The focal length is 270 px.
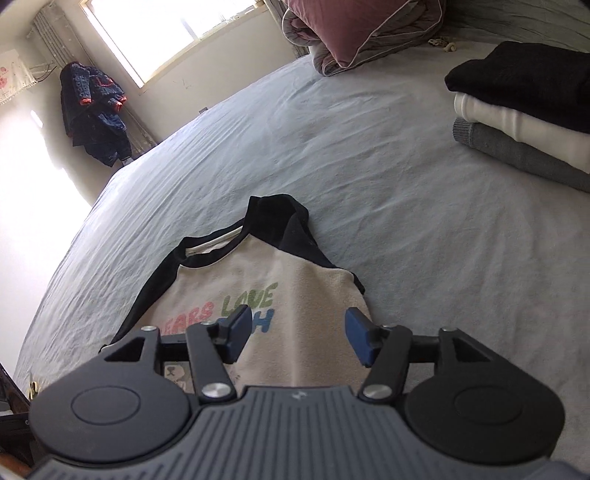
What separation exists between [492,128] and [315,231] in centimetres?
23.0

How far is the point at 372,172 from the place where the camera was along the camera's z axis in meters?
0.317

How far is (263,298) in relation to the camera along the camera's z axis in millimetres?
260

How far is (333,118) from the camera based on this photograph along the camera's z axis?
1.510 ft

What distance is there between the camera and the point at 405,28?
556 mm

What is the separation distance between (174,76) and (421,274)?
2.593m

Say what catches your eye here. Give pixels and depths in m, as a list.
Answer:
- sweatshirt [313, 280]: 0.217 m
- dark jacket [92, 114]: 1.645 m

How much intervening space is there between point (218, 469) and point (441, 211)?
259mm

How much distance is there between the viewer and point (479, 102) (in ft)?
0.673

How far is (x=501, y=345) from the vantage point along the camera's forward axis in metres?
0.137

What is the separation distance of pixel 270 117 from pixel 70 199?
6.813ft

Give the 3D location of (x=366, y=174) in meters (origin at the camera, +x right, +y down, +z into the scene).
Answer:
(0.084, -0.087, 0.320)

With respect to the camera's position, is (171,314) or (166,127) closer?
(171,314)

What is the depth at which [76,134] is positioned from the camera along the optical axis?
165.7 cm

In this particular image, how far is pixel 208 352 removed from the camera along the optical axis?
7.4 cm

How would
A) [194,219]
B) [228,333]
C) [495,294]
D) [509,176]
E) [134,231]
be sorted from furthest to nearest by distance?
[134,231] → [194,219] → [509,176] → [495,294] → [228,333]

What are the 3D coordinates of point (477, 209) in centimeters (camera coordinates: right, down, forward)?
(16.7, -3.3, 21.3)

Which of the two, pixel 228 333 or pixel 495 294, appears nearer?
pixel 228 333
